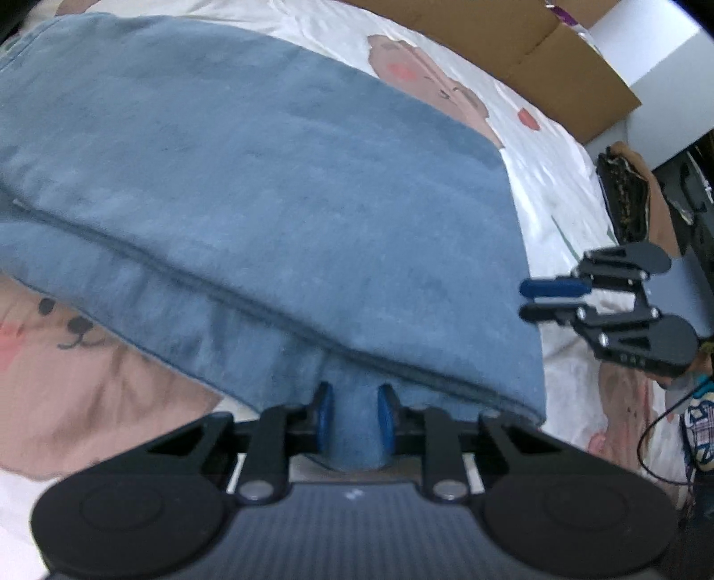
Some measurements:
Of point <545, 55> and point <558, 127>, the one nearer the lens is point <545, 55>.
Of point <483, 93> and point <475, 306>, the one nearer the lens is point <475, 306>.
Of point <610, 197> and point <424, 181>, the one nearer the lens is point <424, 181>.
Point <447, 209> lies at roughly 0.246 metres from the camera.
A straight line from point <447, 209> to point <483, 93> would be 0.370 metres long.
